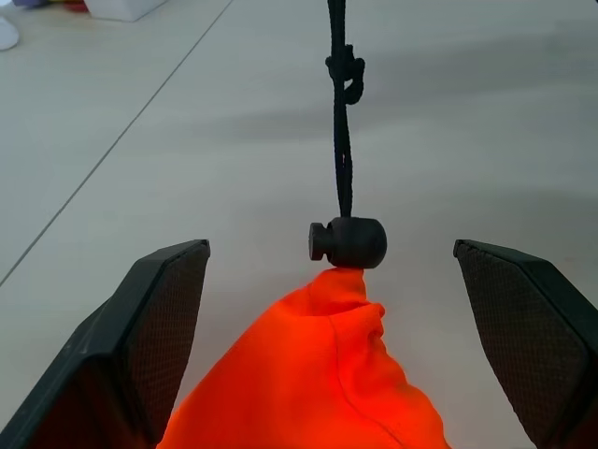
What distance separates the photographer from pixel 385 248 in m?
0.10

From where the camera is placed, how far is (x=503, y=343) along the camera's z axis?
0.08 meters

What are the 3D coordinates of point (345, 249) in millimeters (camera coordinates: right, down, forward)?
(12, 6, 97)

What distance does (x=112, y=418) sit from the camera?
0.06m

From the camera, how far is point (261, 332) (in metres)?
0.10

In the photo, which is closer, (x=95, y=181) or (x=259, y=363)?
(x=259, y=363)

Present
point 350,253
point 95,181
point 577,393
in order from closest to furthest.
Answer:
1. point 577,393
2. point 350,253
3. point 95,181

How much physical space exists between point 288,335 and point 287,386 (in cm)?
1.3

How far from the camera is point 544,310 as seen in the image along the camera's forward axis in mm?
67

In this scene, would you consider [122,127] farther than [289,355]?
Yes

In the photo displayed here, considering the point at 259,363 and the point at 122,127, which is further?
the point at 122,127

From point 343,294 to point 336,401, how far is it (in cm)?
2.9

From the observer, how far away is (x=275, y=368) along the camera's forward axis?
0.10 meters

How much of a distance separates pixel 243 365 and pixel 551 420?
0.230ft

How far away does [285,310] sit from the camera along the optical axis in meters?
0.10

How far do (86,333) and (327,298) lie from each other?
59 millimetres

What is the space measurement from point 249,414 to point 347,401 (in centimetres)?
2.6

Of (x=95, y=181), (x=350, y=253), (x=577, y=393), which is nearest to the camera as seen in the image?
(x=577, y=393)

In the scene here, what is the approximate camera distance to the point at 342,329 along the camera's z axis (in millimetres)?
101

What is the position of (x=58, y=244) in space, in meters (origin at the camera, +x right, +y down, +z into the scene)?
(-0.151, 0.012, 0.231)

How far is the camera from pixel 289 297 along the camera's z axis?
4.26 inches

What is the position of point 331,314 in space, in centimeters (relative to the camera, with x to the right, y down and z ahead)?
(0.9, 2.5, 10.2)

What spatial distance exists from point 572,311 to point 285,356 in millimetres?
67
